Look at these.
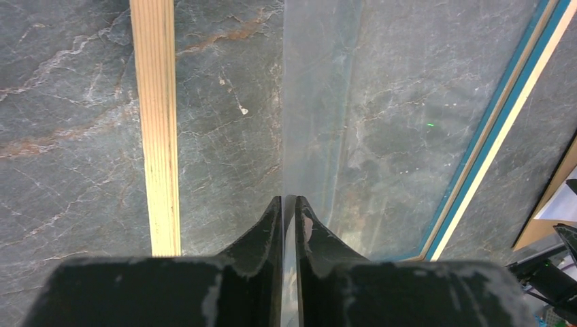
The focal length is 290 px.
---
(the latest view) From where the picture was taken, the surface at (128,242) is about 21.8 centimetres away.
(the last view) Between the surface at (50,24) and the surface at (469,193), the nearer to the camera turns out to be the surface at (50,24).
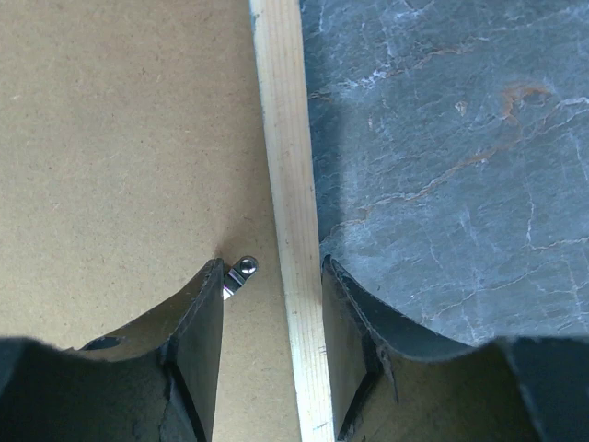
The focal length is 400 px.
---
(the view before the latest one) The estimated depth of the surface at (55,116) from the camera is 16.1 centimetres.
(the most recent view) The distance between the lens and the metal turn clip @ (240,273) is 15.4 centimetres.
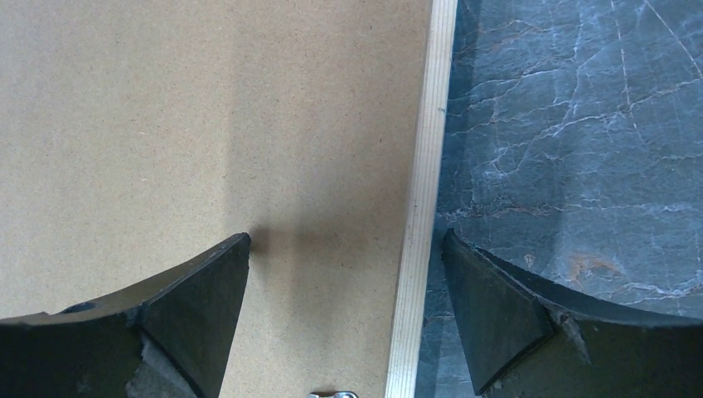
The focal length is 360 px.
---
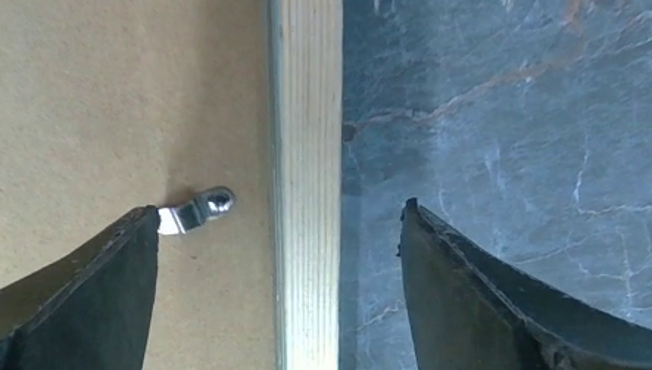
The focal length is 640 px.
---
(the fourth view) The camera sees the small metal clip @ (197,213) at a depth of 16.6 centimetres.
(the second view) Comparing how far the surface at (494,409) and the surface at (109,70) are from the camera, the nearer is the surface at (494,409).
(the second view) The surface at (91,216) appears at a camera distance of 14.4 centimetres.
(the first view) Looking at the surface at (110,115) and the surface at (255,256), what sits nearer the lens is the surface at (255,256).
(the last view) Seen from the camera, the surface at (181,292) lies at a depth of 17.6 centimetres.
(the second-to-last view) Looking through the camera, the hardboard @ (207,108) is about 16.5 centimetres away.
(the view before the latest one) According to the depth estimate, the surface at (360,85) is 15.1 centimetres from the camera.
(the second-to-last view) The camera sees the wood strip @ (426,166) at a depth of 14.6 centimetres.
